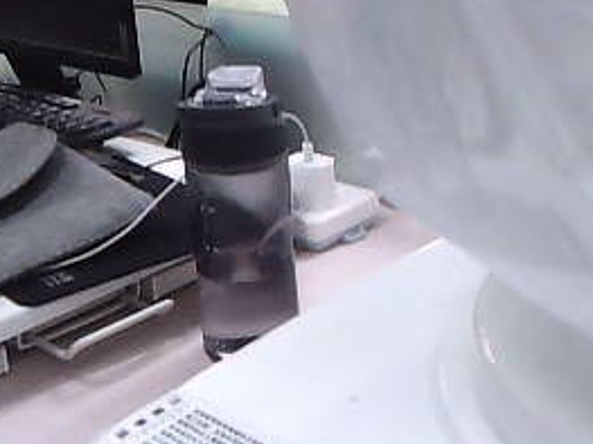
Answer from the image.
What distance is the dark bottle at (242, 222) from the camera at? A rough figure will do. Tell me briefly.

Approximately 26 inches.

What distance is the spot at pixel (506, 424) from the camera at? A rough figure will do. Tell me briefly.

Approximately 10 inches.

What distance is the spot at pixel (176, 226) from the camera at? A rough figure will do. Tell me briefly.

Approximately 31 inches.

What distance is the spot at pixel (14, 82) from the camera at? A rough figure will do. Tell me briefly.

Approximately 45 inches.

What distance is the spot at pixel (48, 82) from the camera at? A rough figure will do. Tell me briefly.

Approximately 44 inches.

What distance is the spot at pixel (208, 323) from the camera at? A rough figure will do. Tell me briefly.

Approximately 28 inches.

